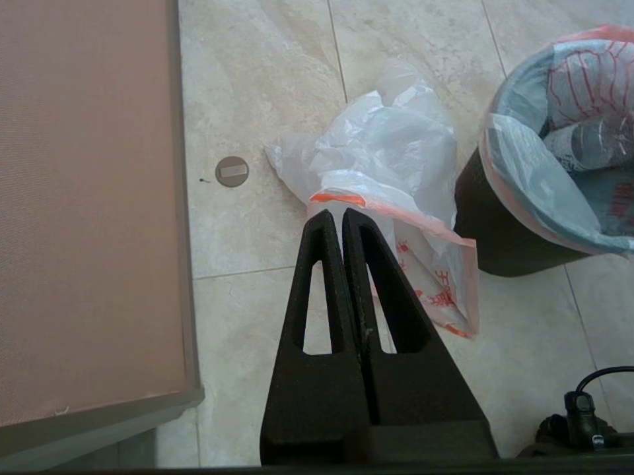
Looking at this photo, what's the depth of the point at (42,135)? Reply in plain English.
It's 0.357 m away.

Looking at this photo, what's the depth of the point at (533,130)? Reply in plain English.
It's 0.504 m away.

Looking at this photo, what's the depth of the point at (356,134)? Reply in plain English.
It's 0.474 m away.

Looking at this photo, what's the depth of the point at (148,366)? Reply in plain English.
It's 0.477 m away.

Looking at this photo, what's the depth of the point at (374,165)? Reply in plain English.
It's 0.466 m away.

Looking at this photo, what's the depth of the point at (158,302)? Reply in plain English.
It's 0.522 m away.

